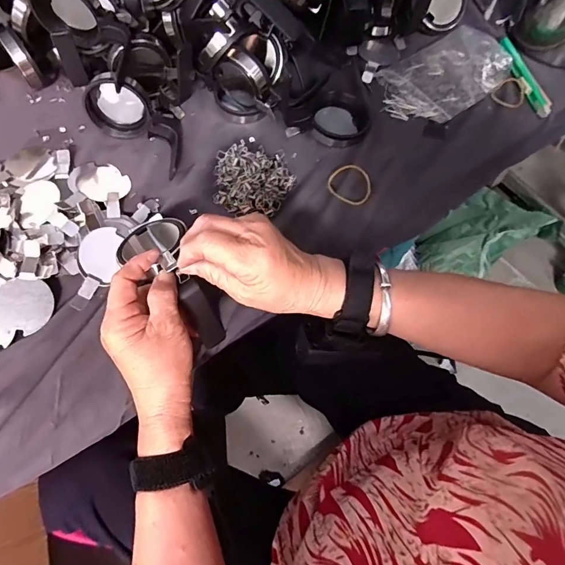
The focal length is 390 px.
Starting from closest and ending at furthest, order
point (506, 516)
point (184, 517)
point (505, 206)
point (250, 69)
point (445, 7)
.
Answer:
point (506, 516), point (184, 517), point (250, 69), point (445, 7), point (505, 206)

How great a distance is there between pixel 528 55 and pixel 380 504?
0.575m

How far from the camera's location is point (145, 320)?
0.298 meters

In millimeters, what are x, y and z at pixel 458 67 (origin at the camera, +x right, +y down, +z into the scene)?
(218, -275, 515)

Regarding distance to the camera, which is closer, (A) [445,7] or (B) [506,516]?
(B) [506,516]

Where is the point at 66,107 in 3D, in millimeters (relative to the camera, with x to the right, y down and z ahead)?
(-271, -218, 455)

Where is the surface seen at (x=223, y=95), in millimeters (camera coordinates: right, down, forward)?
(-77, -235, 476)

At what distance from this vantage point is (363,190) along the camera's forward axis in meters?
0.428

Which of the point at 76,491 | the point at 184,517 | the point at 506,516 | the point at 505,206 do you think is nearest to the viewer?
the point at 506,516

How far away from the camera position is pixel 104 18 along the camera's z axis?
1.236ft

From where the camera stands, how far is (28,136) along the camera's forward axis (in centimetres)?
43.4

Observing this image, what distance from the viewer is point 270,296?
0.297 metres

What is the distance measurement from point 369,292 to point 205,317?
0.139 metres

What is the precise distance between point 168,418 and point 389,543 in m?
0.173

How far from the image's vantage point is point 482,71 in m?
0.513

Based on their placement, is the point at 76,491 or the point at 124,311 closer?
the point at 124,311

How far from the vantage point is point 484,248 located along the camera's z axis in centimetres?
87.5

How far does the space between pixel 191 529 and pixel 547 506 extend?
0.691 feet

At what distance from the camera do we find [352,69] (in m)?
0.504

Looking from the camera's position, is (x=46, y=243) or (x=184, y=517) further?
(x=46, y=243)

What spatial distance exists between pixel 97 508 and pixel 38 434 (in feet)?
0.310

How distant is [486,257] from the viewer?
88.2cm

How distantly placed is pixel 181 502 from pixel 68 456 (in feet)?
0.389
